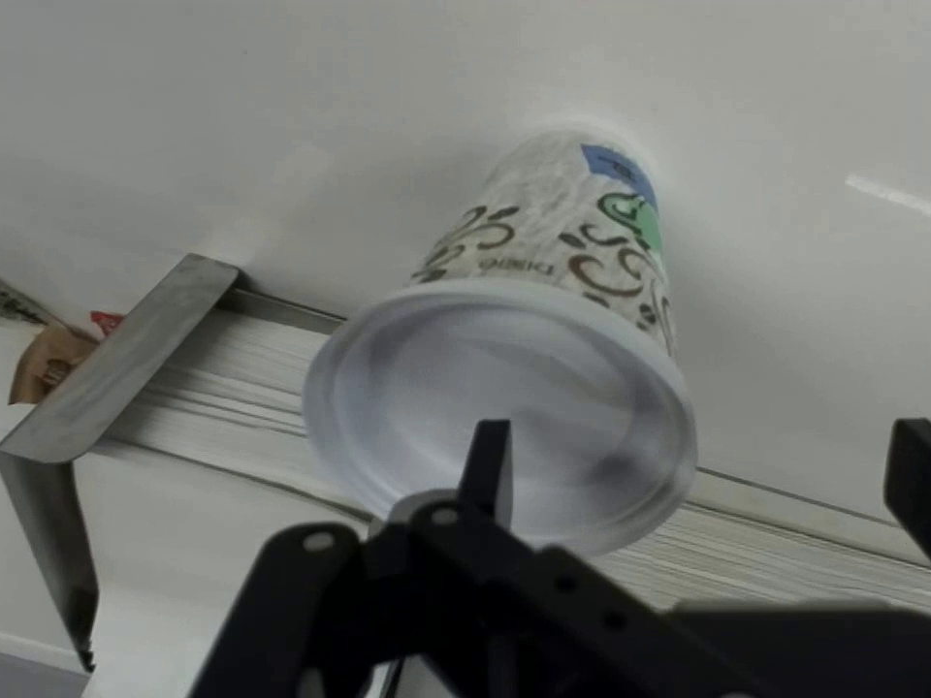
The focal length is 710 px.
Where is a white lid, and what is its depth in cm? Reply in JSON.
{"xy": [527, 387], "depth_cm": 17.7}
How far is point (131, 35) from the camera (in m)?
0.240
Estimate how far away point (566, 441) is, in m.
0.188
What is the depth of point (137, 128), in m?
0.263
